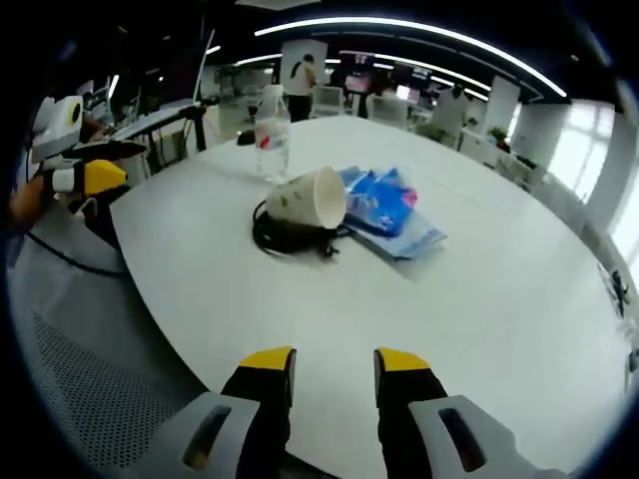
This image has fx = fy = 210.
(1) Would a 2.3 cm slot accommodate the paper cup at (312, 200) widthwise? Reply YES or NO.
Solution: NO
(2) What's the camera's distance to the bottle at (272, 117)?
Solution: I'd say 28.1 cm.
